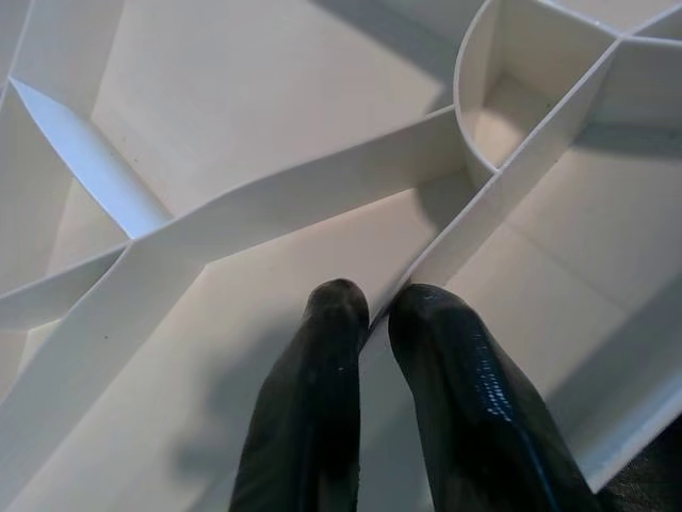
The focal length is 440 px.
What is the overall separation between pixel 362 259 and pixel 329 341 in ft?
0.222

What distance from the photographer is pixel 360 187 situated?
0.131 metres

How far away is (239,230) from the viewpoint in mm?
145

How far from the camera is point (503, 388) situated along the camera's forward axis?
0.201ft

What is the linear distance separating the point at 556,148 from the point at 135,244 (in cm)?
12.9

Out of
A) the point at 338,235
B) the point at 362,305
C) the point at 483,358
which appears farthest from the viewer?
the point at 338,235

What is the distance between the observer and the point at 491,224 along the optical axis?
0.119 metres

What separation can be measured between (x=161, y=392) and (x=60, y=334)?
3.9cm

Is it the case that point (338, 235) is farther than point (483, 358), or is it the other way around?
point (338, 235)

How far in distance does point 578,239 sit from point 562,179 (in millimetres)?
17

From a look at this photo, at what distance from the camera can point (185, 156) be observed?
0.591 feet

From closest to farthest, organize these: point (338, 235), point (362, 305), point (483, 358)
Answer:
point (483, 358) → point (362, 305) → point (338, 235)

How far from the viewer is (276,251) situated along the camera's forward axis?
14.7cm

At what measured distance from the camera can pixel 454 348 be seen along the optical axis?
6.8 centimetres

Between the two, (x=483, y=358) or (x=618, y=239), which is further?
(x=618, y=239)

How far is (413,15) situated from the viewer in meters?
0.146

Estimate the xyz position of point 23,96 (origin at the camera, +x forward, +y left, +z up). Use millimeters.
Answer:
(193, 145, 72)

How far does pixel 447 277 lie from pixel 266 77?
0.360 feet

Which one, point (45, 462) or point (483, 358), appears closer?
point (483, 358)

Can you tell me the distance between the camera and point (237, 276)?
0.152m

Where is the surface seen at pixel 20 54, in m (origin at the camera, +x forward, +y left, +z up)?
(0.195, 0.148, 0.092)

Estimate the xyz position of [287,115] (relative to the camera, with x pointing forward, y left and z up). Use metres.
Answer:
(0.165, 0.022, 0.053)
